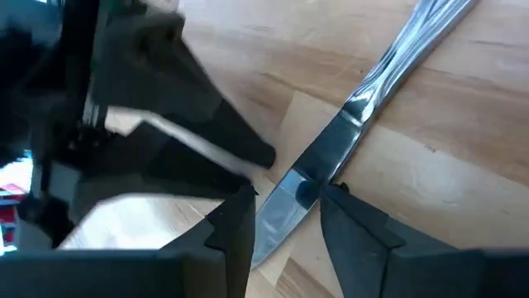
[request] What's the straight-line gap from fingertip to the slim shiny knife located at x=438, y=13?
[reply] about 8 cm
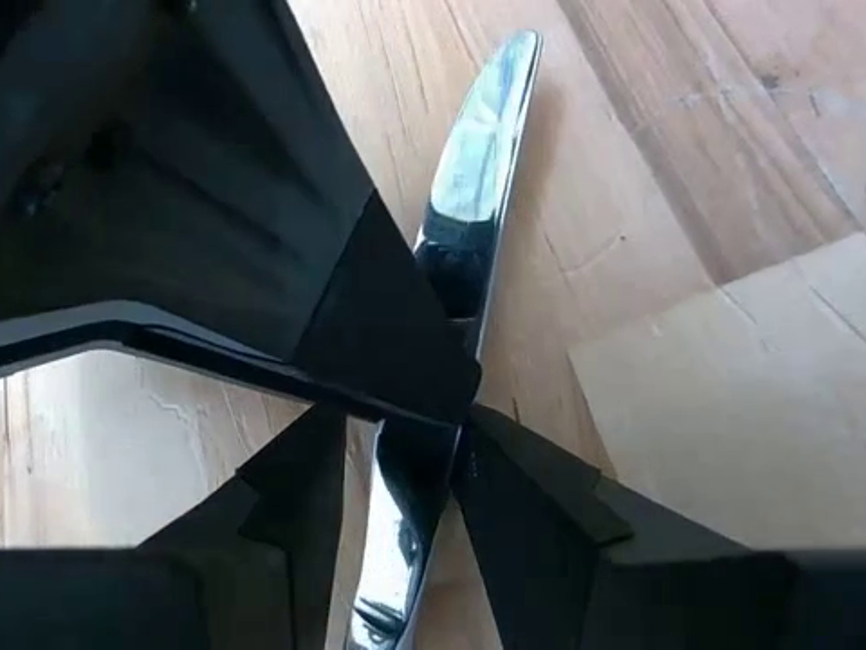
[request] What's the straight-line gap from fingertip to the slim shiny knife located at x=457, y=241?
[reply] about 4 cm
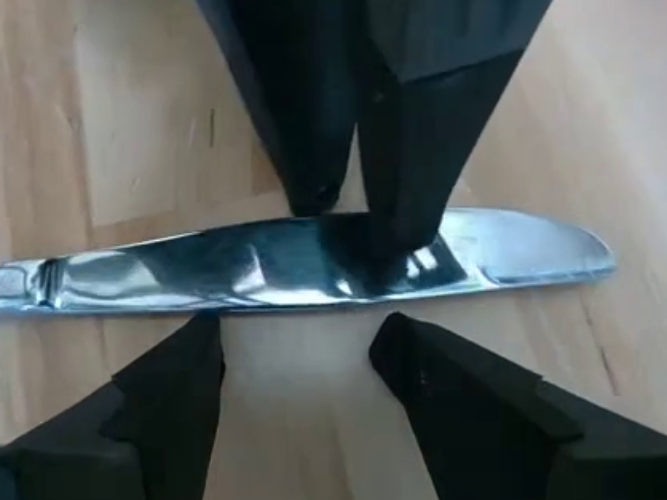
[request] What's the straight-line gap from fingertip to the slim shiny knife located at x=281, y=264?
[reply] about 2 cm
